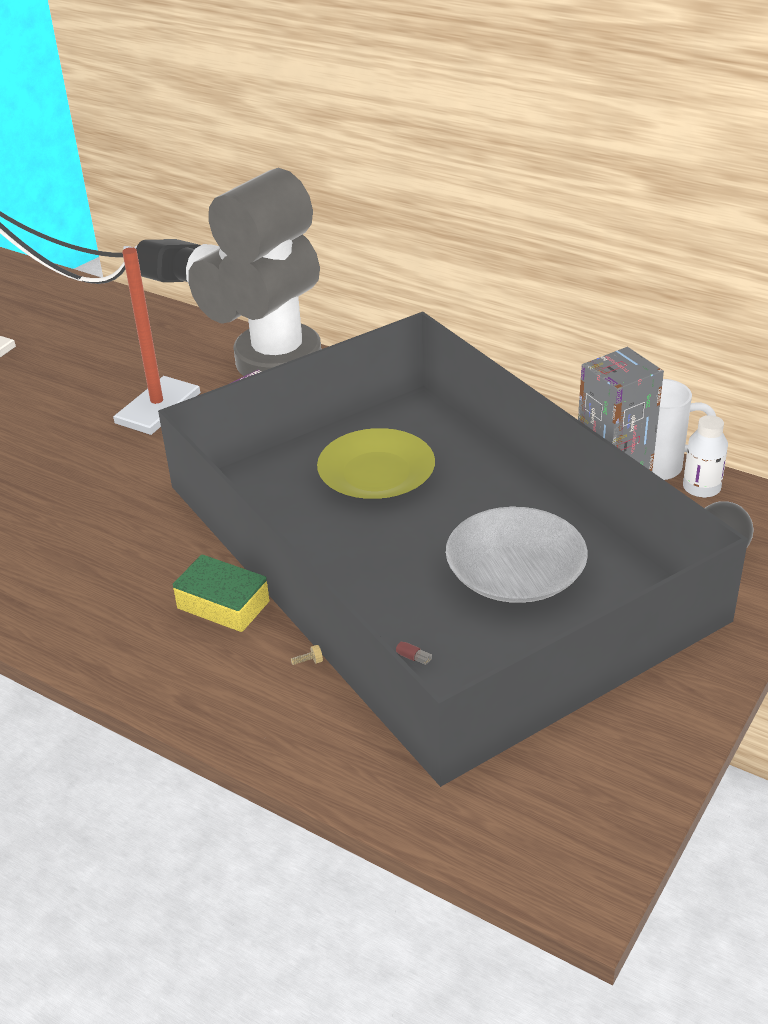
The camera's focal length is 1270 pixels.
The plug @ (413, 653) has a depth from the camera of 1.37 metres.
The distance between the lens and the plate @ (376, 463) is 1.66 metres.
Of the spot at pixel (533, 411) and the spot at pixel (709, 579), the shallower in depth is the spot at pixel (709, 579).
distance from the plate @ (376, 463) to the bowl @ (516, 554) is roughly 0.25 metres
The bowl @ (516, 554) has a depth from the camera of 1.51 metres.
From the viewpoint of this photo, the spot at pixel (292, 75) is 2.04 metres away.
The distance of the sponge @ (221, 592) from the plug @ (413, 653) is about 0.23 metres.
